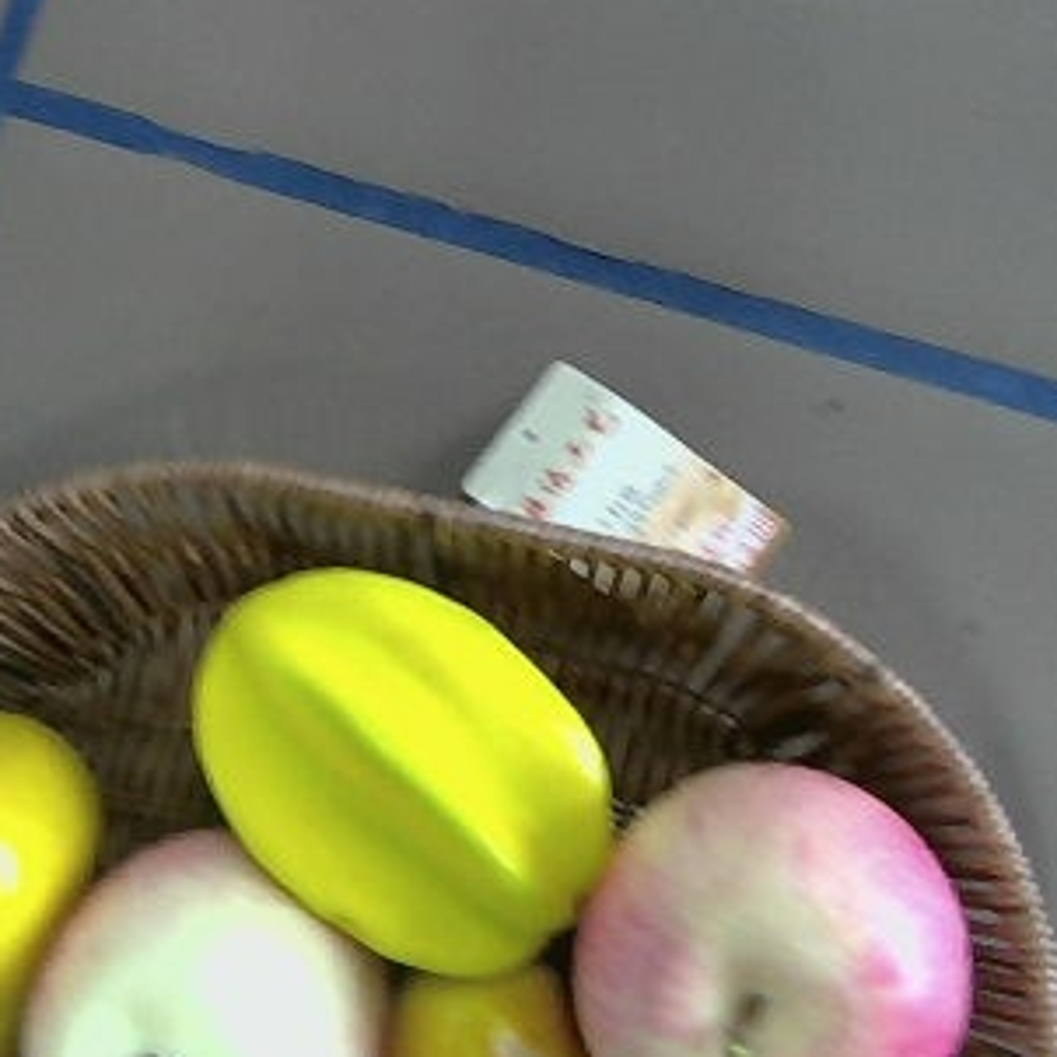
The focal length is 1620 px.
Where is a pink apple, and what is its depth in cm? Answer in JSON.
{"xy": [775, 950], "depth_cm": 31.9}
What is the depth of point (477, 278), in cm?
42.2
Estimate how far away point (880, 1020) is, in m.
0.315
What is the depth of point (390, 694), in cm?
34.8
